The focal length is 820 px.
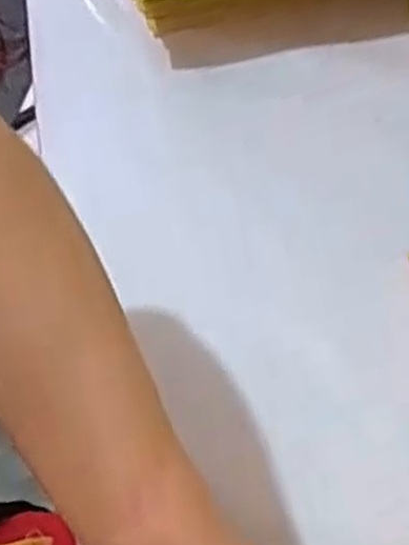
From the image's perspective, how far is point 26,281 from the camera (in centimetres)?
28.1

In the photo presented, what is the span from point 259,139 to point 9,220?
1.028 feet

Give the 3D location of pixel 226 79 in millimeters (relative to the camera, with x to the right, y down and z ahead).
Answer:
(16, -124, 571)

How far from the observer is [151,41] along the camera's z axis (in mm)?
586

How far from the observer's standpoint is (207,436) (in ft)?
1.50

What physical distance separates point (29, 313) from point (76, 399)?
32 mm

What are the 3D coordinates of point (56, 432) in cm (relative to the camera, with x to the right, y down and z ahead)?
(-4.9, 5.3, 27.2)

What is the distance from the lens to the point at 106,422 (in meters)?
0.27

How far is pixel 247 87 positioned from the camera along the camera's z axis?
1.864ft

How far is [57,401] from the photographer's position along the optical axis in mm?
274

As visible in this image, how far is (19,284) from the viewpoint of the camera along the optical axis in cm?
28.0

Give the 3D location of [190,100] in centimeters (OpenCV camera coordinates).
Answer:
(-0.8, -11.2, 58.0)

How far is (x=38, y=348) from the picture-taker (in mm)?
277

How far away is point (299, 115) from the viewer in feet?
1.85
